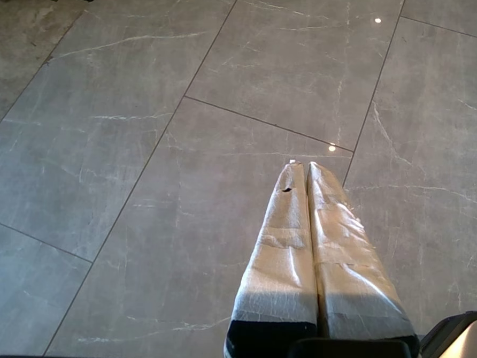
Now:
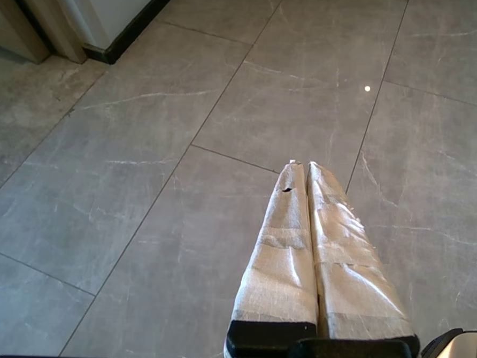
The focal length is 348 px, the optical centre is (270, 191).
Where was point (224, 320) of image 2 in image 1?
[226, 287]
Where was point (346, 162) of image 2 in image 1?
[355, 114]
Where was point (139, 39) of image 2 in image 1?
out of view
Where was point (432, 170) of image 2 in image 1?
[450, 123]
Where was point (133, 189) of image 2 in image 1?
[124, 147]
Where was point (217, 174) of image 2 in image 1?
[214, 130]
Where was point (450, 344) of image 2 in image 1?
[466, 331]
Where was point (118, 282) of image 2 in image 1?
[115, 248]
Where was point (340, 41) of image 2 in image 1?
out of view
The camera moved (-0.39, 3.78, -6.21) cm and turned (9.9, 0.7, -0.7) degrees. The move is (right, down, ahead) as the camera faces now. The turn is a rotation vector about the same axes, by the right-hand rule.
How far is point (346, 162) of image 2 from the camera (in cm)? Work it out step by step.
Match in image 1: (355, 114)
Lens distortion: small
Without the rotation = (355, 114) rotated by (-9.9, -0.7, 0.7) degrees = (349, 176)
Disparity in y = 176 - 162 = 14 px
Pixels from centre = 176 - 191 = -15 px
Depth = (focal length * move down - pixels from centre * move ahead) / disparity = (348 * 3.78 - (-15) * (-6.21)) / 14 = (1315.44 - 93.15) / 14 = 1222.29 / 14 = 87.3 cm
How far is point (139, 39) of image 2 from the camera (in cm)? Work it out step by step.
Match in image 1: out of view, so can't triangulate
Depth by eye: about 111.8 cm
